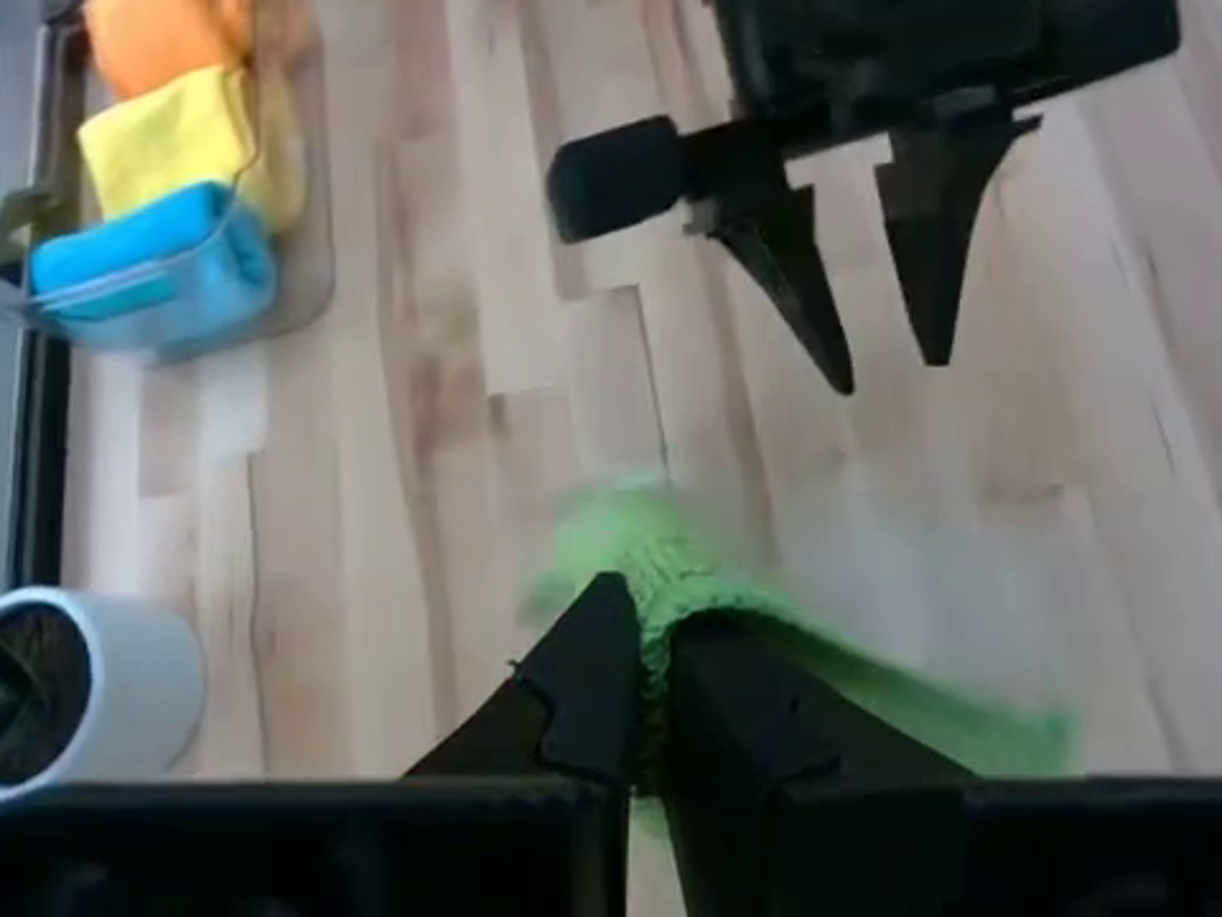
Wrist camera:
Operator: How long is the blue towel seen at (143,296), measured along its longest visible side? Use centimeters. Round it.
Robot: 12 cm
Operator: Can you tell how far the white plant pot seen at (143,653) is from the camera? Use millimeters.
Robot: 401 mm
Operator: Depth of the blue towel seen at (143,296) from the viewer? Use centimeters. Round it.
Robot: 42 cm
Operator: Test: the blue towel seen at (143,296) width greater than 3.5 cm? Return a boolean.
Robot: true
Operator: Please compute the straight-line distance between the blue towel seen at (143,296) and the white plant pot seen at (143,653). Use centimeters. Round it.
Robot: 18 cm
